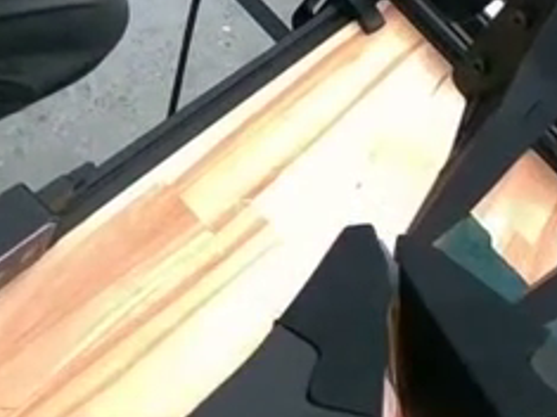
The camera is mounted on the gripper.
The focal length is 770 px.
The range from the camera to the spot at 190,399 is 41 cm.
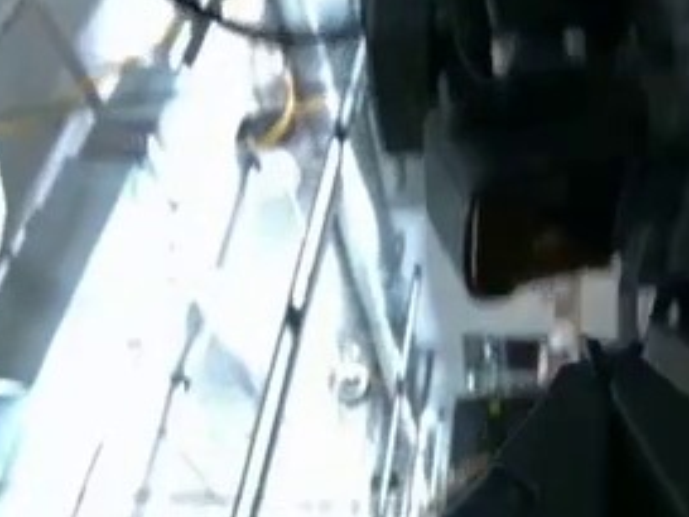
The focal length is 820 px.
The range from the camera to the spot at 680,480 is 7 cm.
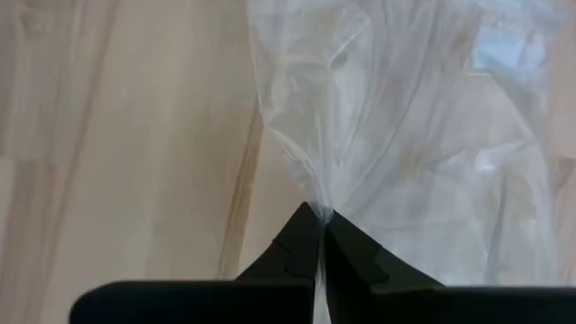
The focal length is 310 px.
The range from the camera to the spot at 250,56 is 15 cm.
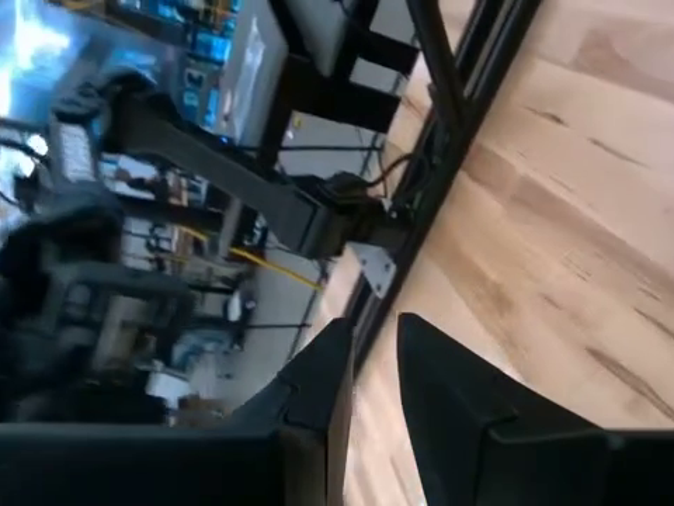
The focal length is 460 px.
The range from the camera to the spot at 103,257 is 32 cm.
